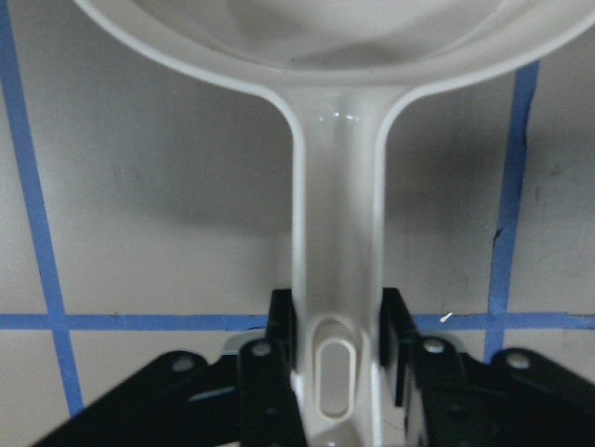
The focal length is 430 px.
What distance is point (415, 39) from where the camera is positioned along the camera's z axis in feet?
0.629

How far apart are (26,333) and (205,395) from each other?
7.36 inches

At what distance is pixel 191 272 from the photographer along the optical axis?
225mm

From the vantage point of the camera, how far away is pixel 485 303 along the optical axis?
0.741 ft

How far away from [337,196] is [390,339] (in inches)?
2.19

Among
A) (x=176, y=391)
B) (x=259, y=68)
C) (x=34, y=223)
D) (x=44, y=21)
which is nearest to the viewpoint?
(x=176, y=391)

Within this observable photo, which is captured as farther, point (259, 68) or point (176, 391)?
point (259, 68)

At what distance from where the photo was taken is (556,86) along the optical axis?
202mm

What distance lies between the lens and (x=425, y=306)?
8.94 inches

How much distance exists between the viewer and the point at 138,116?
209 millimetres

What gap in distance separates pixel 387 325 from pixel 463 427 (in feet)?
0.194

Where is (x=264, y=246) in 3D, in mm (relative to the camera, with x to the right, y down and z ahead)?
(-19, 12, 221)

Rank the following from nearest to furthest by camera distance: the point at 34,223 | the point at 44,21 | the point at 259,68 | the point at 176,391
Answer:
the point at 176,391
the point at 259,68
the point at 44,21
the point at 34,223

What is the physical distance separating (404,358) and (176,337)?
0.153m

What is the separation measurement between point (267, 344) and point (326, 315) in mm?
56

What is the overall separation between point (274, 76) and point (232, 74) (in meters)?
0.016

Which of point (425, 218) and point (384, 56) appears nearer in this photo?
point (384, 56)

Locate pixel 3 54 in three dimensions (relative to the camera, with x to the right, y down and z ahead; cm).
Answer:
(-14.2, -8.0, 20.3)

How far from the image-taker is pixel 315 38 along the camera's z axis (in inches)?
7.57

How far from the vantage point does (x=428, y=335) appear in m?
0.118

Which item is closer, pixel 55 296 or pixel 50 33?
pixel 50 33

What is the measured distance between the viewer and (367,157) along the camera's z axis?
156mm

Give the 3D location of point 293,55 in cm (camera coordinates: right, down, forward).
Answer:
(-0.4, -7.6, 19.5)
